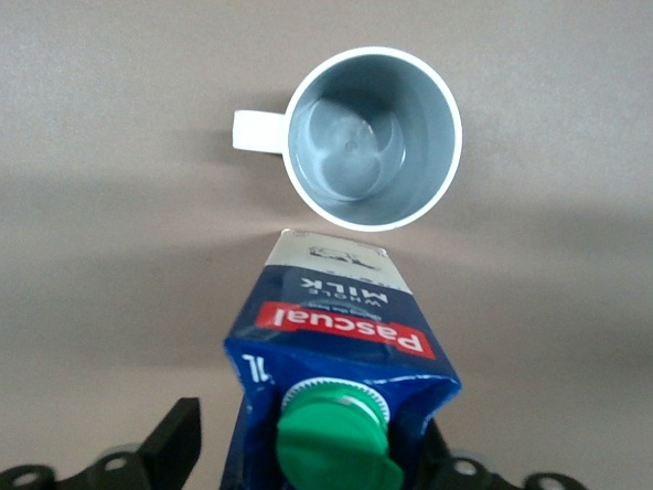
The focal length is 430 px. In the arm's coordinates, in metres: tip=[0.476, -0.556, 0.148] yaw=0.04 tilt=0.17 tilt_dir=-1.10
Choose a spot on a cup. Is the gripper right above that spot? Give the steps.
Cup: pixel (366, 135)
Spot straight below the gripper: (303, 431)
Offset right in the picture ≈ 0.048 m
Offset up in the picture ≈ 0.119 m
Picture right, in the arm's axes = (cos(yaw), sin(yaw)) = (cos(0.04), sin(0.04)) = (0.999, 0.040)
Picture up, in the arm's axes = (-sin(yaw), cos(yaw)) = (-0.040, 0.999)
Move = offset right · picture right + offset up · picture up = 0.048 · (0.999, 0.040) + 0.119 · (-0.040, 0.999) = (0.043, 0.121) m
Target = tip + move = (0.476, -0.556) + (0.043, 0.121) = (0.519, -0.435) m
Length of the move = √(0.043² + 0.121²) = 0.128 m
Lined up (within 0.02 m)? 0.128 ≥ 0.02, so no
